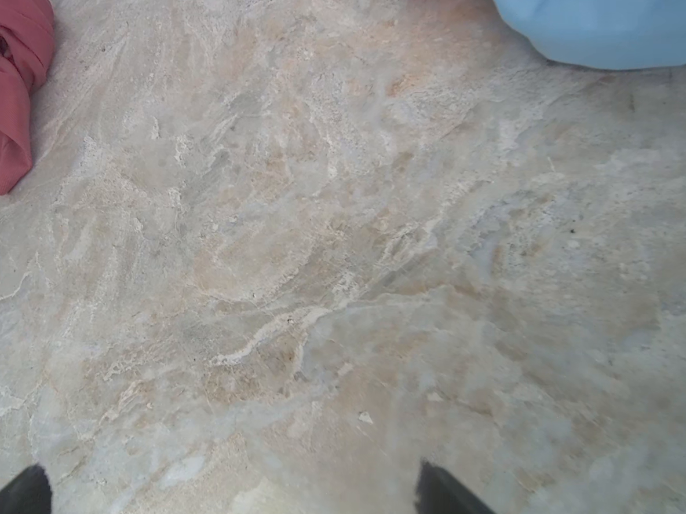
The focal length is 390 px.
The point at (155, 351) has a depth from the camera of 274 mm.
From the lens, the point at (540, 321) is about 270 mm away.
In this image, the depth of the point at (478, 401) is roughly 256 mm.
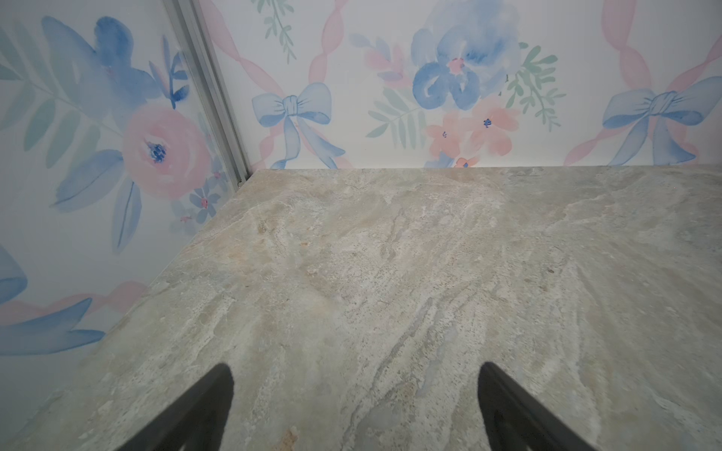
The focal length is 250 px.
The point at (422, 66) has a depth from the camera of 387 mm.
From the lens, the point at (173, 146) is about 366 mm away.
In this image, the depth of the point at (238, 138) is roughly 473 mm.
